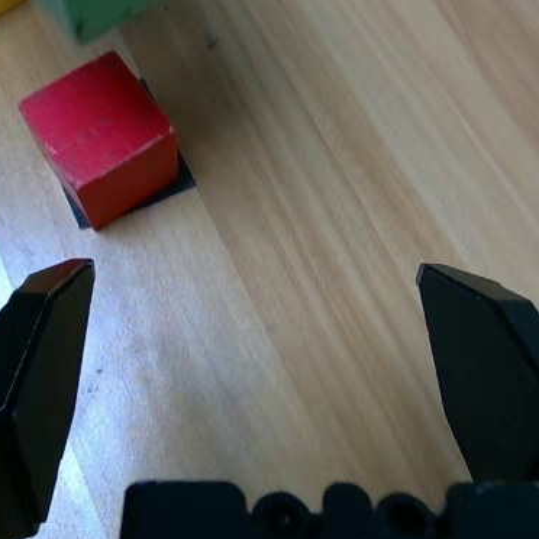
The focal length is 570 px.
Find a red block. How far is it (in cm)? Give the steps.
Location: (107, 141)
Opposite edges: (67, 75), (145, 199)
Span in pixels = sqrt((145 - 67)^2 + (199 - 75)^2) = 146 px
Physical span: about 5.3 cm
Depth = focal length * physical span / span in pixels = 570 * 5.3 / 146 = 20.7 cm
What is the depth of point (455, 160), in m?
0.23
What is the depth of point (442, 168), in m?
0.23
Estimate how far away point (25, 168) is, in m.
0.23
